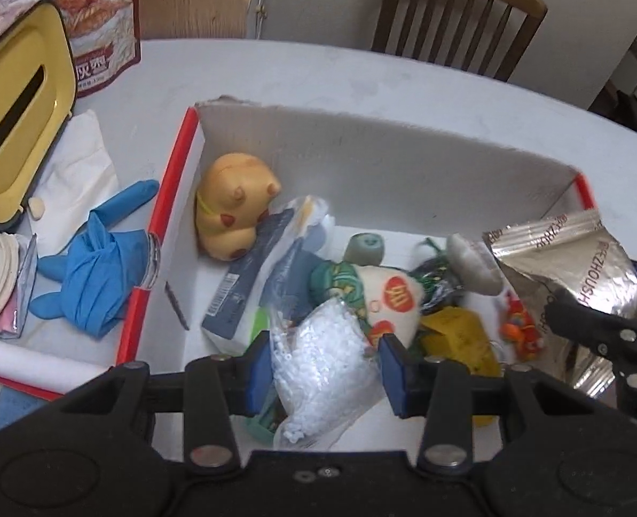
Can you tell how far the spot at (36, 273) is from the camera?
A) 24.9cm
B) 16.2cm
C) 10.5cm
A

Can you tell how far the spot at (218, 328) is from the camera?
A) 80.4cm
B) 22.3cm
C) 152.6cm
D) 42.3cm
B

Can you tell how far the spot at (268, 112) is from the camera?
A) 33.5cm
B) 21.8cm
B

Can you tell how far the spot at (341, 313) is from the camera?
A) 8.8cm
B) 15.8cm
B

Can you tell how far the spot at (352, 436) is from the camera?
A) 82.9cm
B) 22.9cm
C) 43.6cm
B

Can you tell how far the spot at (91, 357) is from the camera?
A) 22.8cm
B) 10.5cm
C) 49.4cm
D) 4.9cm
A

